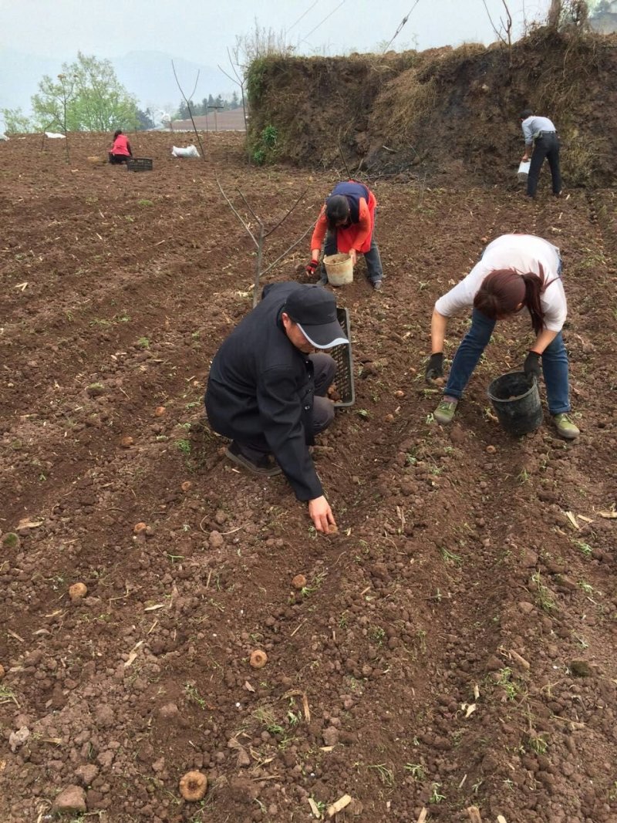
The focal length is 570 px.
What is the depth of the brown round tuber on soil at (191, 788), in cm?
208.0
